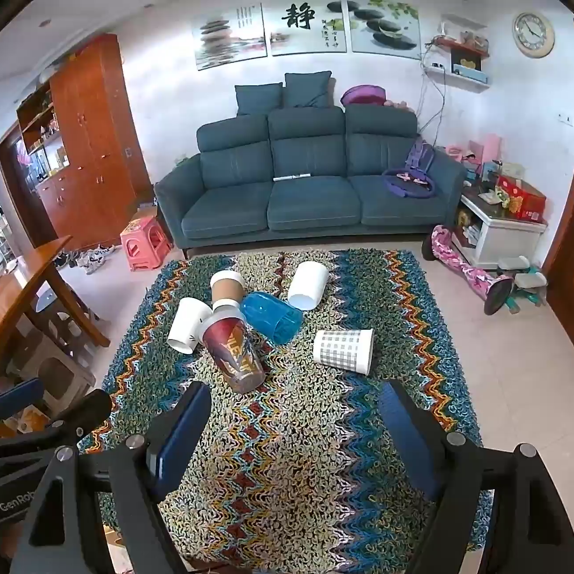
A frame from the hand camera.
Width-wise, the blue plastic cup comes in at sixty-four millimetres.
